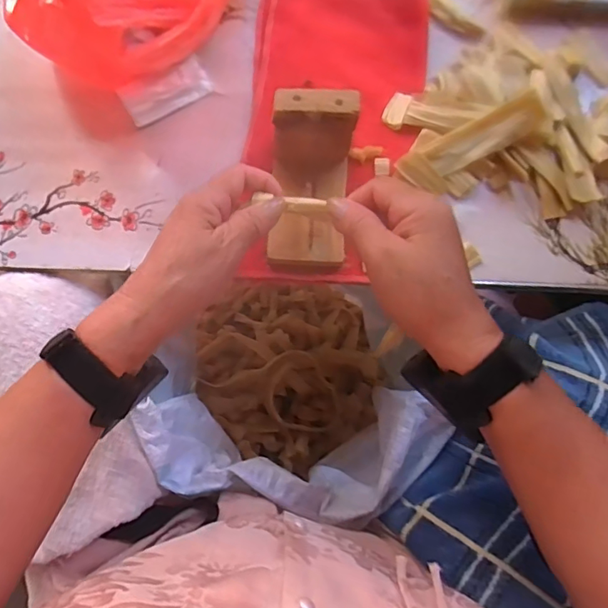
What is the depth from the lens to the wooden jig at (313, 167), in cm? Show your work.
Edge pixels: (318, 88), (310, 267)
Actual size across the line of sight ≈ 13.3 cm
Apparent size = √((318 - 310)² + (267 - 88)²) = 179 px
Focal length ≈ 500 px
Depth = focal length · actual size / apparent size = 500 · 13.3 / 179 = 37.2 cm
